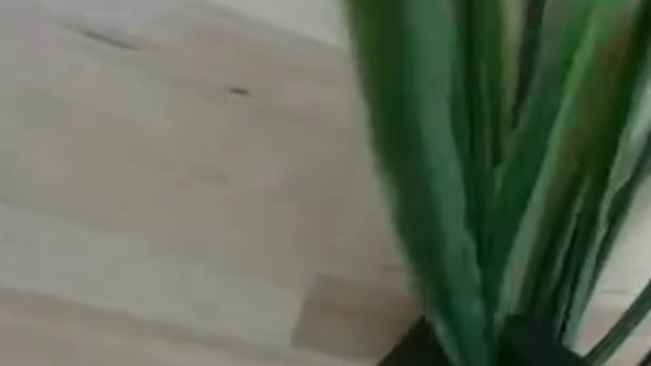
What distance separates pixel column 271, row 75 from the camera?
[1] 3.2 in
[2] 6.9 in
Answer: 1
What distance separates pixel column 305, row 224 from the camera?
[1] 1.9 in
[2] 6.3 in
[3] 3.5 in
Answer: 3
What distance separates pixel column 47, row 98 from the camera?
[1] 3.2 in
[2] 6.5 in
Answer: 1
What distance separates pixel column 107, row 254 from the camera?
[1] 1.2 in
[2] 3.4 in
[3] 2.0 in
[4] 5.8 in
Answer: 2
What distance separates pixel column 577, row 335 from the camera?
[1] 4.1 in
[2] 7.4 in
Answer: 1
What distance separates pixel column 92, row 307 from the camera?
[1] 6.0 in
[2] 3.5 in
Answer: 2
